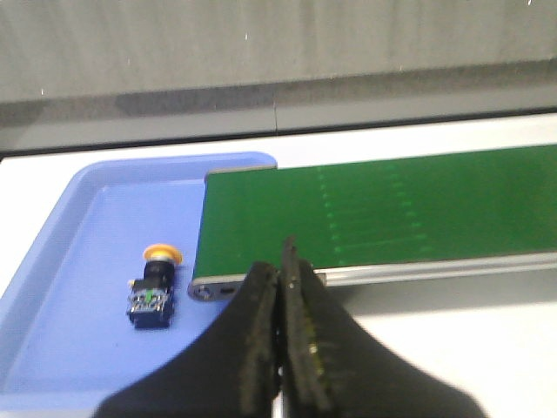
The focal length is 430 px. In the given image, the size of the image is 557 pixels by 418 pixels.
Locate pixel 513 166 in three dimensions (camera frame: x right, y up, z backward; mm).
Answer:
(237, 23, -435)

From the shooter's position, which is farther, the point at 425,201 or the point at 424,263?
the point at 425,201

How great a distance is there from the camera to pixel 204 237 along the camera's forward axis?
1.287ft

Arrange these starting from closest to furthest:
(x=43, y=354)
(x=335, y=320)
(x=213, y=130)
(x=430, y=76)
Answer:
(x=335, y=320), (x=43, y=354), (x=430, y=76), (x=213, y=130)

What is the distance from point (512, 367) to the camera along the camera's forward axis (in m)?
0.352

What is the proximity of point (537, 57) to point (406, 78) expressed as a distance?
0.585 feet

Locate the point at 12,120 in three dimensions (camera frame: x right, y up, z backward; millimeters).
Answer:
(-383, 99, -618)

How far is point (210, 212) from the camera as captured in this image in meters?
0.420

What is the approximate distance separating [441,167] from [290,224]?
0.569 feet

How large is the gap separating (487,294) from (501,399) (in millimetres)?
97

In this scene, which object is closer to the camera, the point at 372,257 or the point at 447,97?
the point at 372,257

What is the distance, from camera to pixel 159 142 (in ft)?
2.151

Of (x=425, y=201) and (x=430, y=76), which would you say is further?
(x=430, y=76)

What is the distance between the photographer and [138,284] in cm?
40.1

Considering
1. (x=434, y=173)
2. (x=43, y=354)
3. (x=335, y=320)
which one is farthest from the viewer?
(x=434, y=173)

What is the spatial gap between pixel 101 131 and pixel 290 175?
1.108 feet

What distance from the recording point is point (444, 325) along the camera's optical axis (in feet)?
1.262

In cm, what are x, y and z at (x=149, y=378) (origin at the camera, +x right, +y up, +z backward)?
(-1.9, -2.8, -6.4)

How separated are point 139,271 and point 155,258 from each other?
0.043 m

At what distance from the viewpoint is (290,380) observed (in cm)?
7.7

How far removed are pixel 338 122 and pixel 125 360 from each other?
43.2cm

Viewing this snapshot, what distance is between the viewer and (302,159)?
598 mm

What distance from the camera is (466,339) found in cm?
37.3
